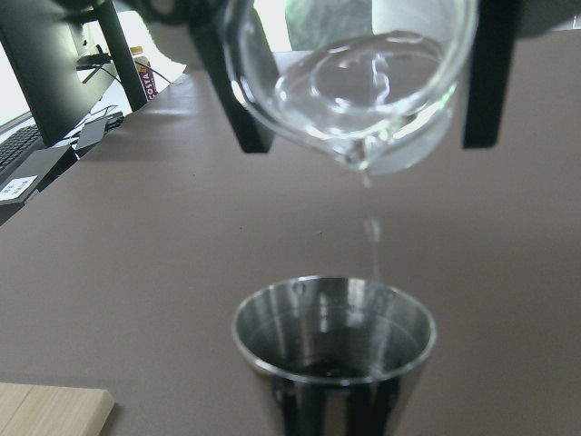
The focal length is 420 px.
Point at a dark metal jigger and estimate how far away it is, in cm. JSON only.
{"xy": [335, 355], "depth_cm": 12.2}
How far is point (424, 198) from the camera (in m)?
0.494
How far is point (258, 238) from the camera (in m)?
0.472
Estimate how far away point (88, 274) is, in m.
0.458
